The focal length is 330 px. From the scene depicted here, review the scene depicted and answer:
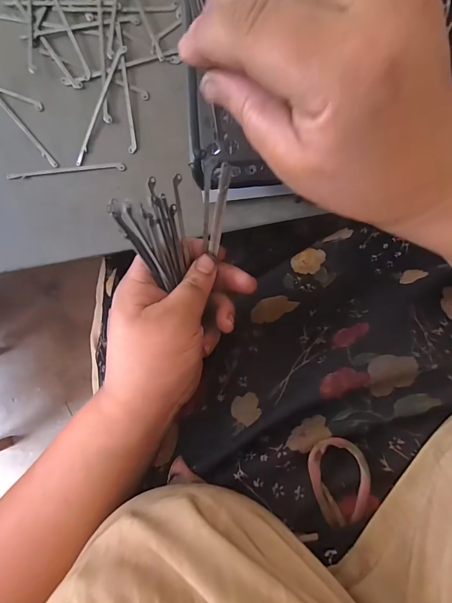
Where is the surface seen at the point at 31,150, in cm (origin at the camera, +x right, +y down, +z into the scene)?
(-18.3, -14.1, 30.6)

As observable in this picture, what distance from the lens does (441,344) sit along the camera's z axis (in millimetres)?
221

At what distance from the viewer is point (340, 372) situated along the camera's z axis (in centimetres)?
20.9

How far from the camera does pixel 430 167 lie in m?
0.137

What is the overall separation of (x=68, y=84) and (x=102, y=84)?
32mm

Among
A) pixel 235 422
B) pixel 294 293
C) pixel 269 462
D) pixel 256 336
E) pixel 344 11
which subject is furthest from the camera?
pixel 294 293

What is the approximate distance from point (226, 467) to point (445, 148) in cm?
20.9

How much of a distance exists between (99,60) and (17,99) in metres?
0.086

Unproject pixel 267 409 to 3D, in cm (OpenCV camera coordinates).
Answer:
(2.8, 7.4, 22.2)

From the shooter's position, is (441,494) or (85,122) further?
(85,122)

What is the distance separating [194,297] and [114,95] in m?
0.219

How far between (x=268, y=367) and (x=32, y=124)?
1.009ft

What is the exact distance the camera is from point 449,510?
0.149 m

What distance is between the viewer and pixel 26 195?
0.309m

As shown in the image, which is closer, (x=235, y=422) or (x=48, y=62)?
(x=235, y=422)

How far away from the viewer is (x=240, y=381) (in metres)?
0.240

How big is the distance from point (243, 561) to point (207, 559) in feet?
0.048

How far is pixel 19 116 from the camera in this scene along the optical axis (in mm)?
305

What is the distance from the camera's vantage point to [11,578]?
0.651 ft

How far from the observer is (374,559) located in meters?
0.163

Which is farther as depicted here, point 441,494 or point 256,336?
point 256,336

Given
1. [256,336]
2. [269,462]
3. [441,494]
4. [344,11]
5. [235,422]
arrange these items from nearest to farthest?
[344,11], [441,494], [269,462], [235,422], [256,336]

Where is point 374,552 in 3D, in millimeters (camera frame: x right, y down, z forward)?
(75, 127, 166)
